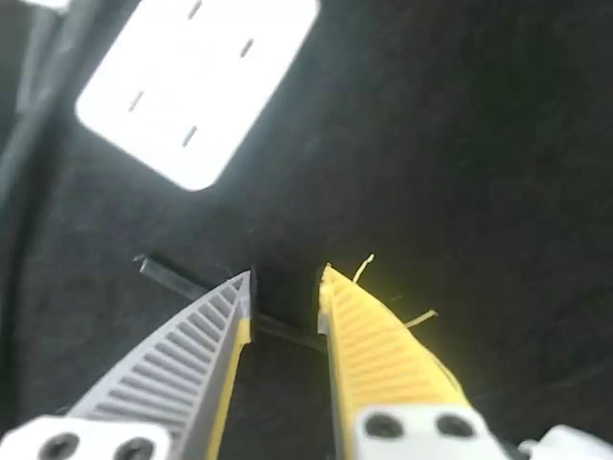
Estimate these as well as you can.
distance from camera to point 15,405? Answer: approx. 15.1 cm
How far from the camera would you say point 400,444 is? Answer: approx. 7.1 cm
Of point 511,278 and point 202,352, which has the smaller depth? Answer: point 202,352
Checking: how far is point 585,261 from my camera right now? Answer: approx. 15.3 cm
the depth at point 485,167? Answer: approx. 14.4 cm
